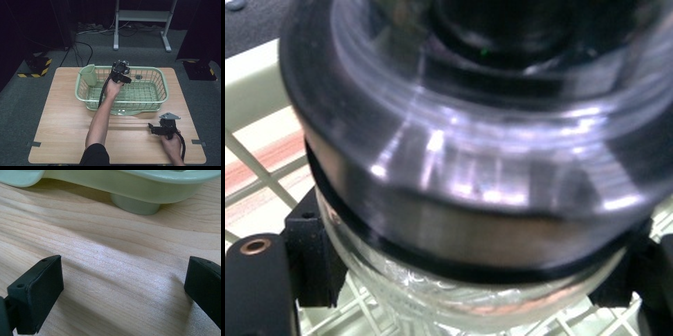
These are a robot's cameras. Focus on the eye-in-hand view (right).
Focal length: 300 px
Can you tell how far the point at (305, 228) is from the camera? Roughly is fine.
7 cm
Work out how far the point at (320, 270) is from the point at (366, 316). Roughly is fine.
12 cm
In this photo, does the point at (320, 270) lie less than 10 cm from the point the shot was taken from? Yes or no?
yes
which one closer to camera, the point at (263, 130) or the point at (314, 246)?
the point at (314, 246)
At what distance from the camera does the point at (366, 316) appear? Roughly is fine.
17 cm
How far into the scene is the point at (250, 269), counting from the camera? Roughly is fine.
6 cm
